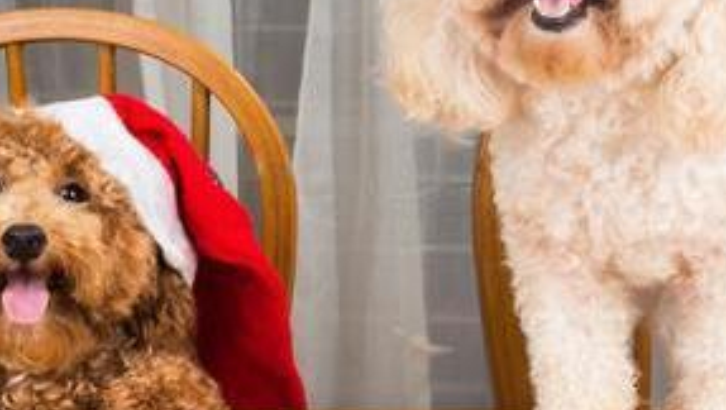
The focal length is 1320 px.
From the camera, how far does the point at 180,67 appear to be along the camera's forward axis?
1.24 meters

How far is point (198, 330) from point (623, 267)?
1.30 ft

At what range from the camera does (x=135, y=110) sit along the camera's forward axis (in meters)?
1.09

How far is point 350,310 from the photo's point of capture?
178 centimetres

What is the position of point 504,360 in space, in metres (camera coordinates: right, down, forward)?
(0.14, 0.15, 1.28)

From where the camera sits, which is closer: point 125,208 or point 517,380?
point 125,208

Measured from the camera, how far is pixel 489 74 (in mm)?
884

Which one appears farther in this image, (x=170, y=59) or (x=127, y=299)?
(x=170, y=59)

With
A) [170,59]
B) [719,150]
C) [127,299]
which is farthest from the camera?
[170,59]

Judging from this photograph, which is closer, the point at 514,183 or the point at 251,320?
the point at 514,183

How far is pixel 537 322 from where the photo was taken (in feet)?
3.12

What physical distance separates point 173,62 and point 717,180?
0.56 meters

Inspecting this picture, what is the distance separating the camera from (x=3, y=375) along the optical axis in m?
1.04

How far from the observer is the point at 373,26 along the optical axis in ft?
5.46

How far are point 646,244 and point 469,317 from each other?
3.03ft

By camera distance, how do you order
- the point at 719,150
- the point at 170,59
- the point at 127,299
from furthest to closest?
the point at 170,59 → the point at 127,299 → the point at 719,150

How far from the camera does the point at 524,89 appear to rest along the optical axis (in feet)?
2.94

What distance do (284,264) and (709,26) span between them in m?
0.57

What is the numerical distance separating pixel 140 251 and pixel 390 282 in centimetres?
76

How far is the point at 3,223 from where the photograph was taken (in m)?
0.97

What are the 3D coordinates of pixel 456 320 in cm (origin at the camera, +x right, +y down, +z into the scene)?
(13, 16, 182)

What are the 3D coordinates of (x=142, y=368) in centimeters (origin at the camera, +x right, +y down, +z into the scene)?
(-17, 12, 101)

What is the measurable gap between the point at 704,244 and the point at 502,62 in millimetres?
189
